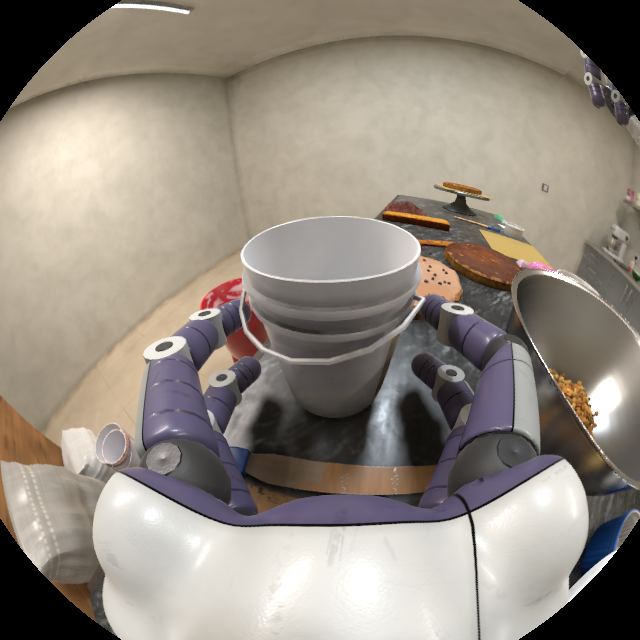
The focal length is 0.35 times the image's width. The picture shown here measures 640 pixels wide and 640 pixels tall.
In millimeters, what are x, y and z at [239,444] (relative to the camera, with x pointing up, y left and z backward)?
(-119, 77, -185)

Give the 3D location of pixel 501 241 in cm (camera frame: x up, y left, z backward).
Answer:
(27.3, -63.0, -57.7)

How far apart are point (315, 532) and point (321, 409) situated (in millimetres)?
173

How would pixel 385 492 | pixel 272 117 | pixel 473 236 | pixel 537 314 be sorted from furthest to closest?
pixel 272 117 → pixel 473 236 → pixel 537 314 → pixel 385 492

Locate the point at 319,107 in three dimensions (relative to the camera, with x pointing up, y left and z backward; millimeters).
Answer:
(2316, 5, -1703)

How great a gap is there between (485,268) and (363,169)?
2242mm

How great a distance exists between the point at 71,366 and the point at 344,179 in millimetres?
3470

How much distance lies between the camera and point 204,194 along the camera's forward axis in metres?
2.270

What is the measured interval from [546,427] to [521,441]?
0.328 ft

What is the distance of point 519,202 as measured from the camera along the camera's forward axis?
4.741 feet

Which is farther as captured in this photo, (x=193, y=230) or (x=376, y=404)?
(x=193, y=230)

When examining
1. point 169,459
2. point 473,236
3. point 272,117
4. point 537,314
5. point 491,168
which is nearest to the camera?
point 169,459

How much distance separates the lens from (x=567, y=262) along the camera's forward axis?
141.5 centimetres

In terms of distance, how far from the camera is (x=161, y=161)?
1.570 metres

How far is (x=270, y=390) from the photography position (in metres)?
0.234

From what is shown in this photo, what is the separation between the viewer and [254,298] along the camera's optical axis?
0.123m

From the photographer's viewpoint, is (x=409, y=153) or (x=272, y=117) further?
(x=272, y=117)

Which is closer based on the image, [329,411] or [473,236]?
[329,411]

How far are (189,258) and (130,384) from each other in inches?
65.55

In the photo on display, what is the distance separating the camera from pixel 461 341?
0.403 ft

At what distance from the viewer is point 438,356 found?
0.825 ft

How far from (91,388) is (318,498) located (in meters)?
2.443

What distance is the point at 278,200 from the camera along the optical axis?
2689 millimetres
